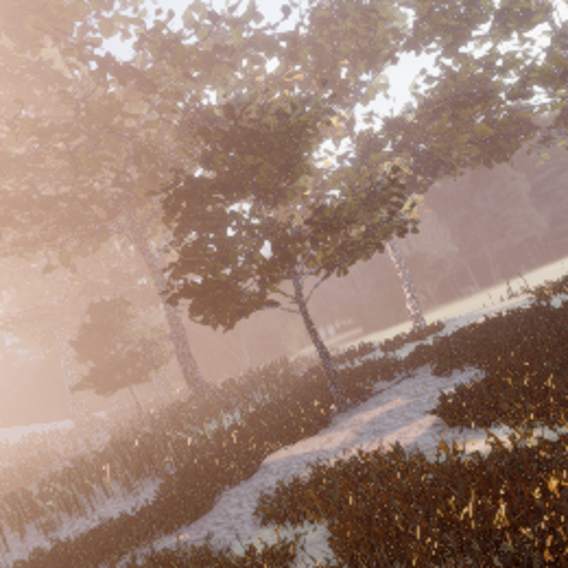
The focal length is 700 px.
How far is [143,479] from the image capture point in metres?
21.4

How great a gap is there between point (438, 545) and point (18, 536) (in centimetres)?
1682

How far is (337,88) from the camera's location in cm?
4041

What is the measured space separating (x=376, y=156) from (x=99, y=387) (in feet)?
64.8

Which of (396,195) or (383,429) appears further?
(396,195)

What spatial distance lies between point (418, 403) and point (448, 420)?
391 cm

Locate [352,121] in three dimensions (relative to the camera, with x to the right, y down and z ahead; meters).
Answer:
(4.23, -10.84, 46.47)

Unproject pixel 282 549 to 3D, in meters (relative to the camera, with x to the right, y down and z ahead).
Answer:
(-0.08, 3.42, 9.36)

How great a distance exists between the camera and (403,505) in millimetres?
9216

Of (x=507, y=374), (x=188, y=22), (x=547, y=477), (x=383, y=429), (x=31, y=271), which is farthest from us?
(x=31, y=271)

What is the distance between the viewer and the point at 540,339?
55.7 ft

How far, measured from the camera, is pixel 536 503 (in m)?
7.90

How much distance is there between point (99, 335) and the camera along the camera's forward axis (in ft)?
129

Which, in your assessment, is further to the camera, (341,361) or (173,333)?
(173,333)

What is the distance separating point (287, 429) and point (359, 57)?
1109 inches

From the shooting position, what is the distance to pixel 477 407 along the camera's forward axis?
1291cm

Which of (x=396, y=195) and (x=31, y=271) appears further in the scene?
(x=31, y=271)

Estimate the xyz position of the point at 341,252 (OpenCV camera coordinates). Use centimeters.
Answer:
(138, -89, 1851)

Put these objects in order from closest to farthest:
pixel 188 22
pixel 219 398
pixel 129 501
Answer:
1. pixel 129 501
2. pixel 219 398
3. pixel 188 22

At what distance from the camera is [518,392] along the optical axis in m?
12.5

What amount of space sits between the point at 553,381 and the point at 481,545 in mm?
5286

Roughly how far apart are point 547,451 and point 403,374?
38.4 feet

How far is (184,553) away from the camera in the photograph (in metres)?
10.6
